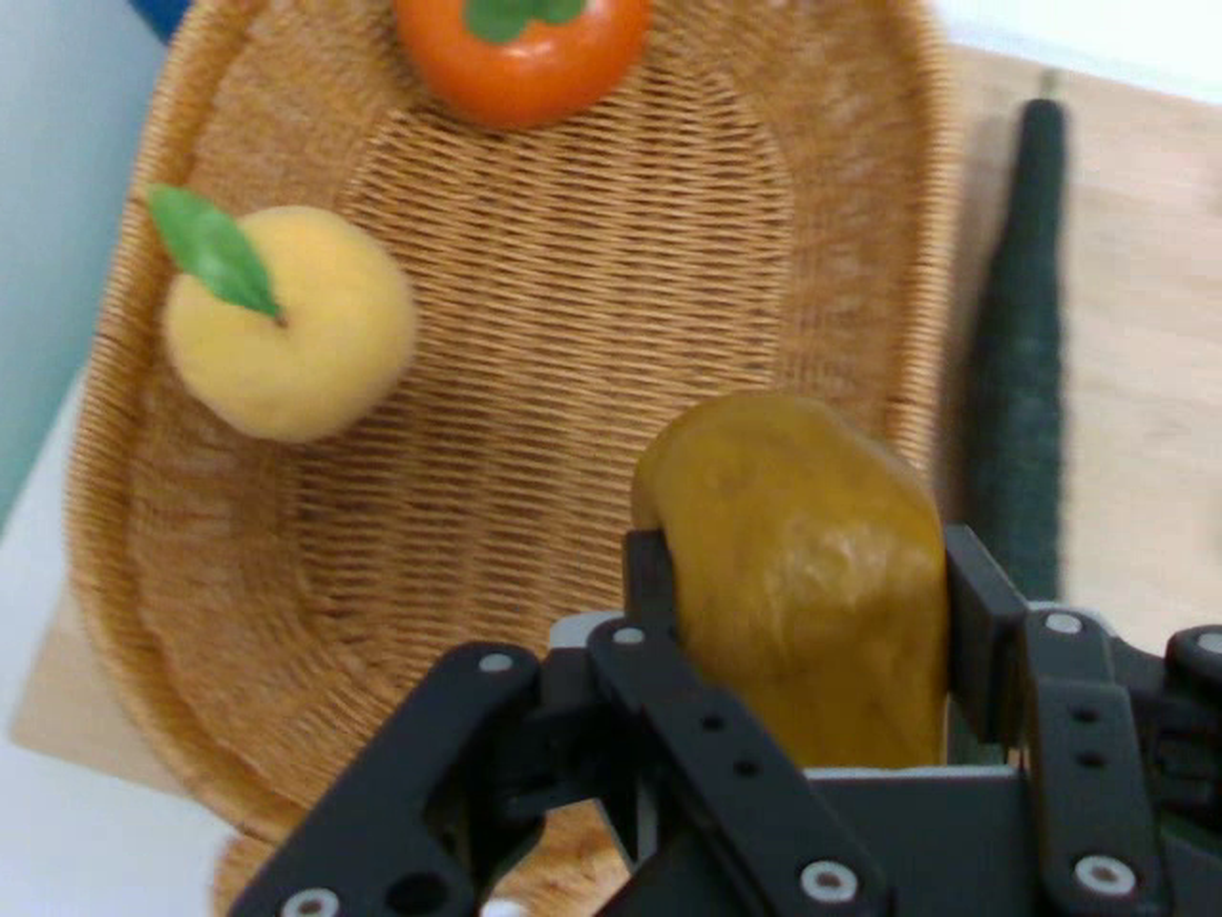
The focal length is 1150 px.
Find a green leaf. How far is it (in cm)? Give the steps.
Position in the image: (205, 239)
Opposite edges: (196, 276), (235, 225)
Span in pixels = sqrt((235 - 196)^2 + (276 - 225)^2) = 64 px
True span: about 2.1 cm
Distance = focal length * true span / span in pixels = 1150 * 2.1 / 64 = 37.7 cm
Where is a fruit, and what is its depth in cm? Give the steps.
Position in the image: (804, 535)
Opposite edges: (676, 580), (944, 580)
Span in pixels = 944 - 676 = 268 px
True span: about 3.9 cm
Distance = focal length * true span / span in pixels = 1150 * 3.9 / 268 = 16.7 cm
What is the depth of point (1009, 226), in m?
0.412
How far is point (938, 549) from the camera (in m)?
0.174
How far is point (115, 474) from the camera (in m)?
0.378
